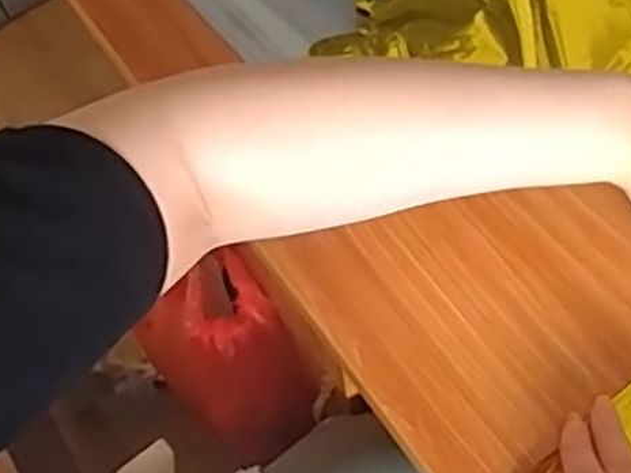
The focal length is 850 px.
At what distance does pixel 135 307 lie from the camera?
14.42 inches

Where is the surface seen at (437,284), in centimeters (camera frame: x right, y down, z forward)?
(7.0, 2.8, 47.8)

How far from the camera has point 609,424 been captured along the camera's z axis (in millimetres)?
417

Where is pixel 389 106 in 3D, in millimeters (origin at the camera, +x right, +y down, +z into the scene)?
(36, -61, 394)

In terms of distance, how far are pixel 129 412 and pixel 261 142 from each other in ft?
3.02

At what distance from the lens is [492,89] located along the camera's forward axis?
400mm

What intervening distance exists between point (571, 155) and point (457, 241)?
0.317ft

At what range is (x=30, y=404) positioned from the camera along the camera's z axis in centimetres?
34.1

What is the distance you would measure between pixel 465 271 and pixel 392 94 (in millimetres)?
131

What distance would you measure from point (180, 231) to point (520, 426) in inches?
7.96

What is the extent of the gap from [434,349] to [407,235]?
2.71 inches

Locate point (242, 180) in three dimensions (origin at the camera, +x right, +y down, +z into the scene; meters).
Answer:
(-0.031, -0.025, 0.388)

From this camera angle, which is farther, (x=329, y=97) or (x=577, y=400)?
(x=577, y=400)

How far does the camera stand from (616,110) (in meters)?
0.41

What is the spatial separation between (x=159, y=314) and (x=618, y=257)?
561 millimetres

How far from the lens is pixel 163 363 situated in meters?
0.91

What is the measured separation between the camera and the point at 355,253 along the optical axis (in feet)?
1.59

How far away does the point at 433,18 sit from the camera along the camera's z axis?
1.821ft

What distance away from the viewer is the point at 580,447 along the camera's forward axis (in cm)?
40.8
